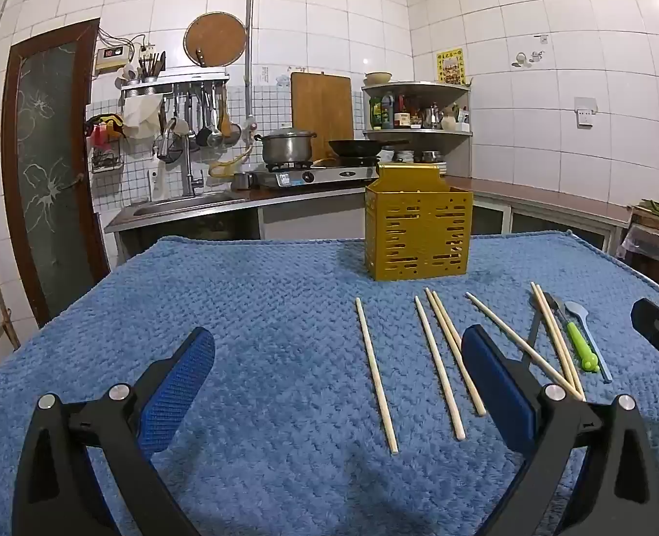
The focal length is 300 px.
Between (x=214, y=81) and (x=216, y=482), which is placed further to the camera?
(x=214, y=81)

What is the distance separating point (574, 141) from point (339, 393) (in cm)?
179.8

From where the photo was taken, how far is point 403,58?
188.5cm

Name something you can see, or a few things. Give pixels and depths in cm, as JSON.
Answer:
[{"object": "green-handled fork", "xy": [579, 340], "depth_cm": 23.8}, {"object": "blue towel", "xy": [239, 305], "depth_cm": 37.0}, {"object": "yellow slotted utensil holder", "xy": [417, 228], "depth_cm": 40.3}]

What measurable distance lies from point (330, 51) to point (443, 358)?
6.565ft

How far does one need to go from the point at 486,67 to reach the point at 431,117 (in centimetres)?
54.8

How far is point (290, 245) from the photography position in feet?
1.933

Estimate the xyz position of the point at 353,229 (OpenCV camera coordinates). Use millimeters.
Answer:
(118, -192, 1478)

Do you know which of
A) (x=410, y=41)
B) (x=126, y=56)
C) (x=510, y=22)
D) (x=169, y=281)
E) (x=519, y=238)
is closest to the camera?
(x=169, y=281)

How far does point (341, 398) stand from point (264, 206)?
3.423 ft

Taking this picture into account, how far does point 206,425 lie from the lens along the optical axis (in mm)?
198

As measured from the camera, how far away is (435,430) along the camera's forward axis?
0.619ft

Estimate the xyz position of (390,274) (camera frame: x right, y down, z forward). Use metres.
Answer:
(0.088, 0.009, 0.425)

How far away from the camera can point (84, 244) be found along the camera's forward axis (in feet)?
4.004

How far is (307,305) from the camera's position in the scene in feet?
1.219

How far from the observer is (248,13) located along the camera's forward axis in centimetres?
124.5

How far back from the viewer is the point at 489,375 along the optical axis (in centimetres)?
8.3

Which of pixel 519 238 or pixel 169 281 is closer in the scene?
pixel 169 281
